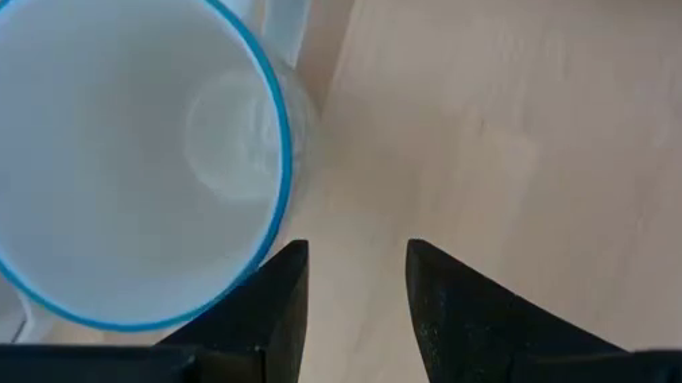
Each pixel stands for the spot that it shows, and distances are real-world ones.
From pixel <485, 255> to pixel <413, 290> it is 0.111 m.
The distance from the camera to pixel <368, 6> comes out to 0.186 m.
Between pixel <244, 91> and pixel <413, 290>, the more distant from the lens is pixel <244, 91>.
